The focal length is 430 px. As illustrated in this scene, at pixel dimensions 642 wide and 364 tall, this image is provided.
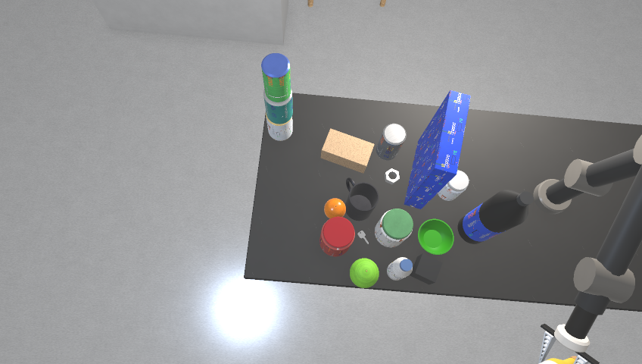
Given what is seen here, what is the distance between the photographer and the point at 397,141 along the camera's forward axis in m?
1.181

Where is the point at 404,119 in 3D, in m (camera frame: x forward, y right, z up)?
(1.341, 0.261, 0.195)

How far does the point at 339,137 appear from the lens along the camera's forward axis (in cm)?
124.4

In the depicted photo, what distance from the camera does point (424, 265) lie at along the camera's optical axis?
1.140 meters

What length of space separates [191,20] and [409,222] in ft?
4.981

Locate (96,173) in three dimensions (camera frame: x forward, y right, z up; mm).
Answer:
(1905, -994, 39)

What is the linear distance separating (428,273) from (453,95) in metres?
0.461

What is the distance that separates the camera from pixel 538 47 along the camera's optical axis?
223.6cm

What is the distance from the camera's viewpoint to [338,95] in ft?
6.854

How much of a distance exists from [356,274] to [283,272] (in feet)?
0.661

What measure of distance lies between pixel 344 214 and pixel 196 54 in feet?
4.442

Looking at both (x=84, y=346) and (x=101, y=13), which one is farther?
(x=101, y=13)

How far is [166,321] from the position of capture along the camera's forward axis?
172.1 centimetres

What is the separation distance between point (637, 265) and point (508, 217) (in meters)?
0.550

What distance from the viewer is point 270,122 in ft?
3.930

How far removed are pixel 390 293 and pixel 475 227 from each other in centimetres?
76.6

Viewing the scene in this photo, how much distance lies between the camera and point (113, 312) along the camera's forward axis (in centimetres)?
172.3

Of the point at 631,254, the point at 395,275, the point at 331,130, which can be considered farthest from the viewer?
the point at 331,130

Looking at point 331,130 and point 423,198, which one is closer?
point 423,198

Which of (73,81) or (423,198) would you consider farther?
(73,81)

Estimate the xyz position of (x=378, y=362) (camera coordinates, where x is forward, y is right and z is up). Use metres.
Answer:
(1.709, 0.230, -0.717)

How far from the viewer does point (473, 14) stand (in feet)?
7.498

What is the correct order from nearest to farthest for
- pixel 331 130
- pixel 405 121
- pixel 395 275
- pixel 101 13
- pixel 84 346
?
pixel 395 275, pixel 331 130, pixel 405 121, pixel 84 346, pixel 101 13
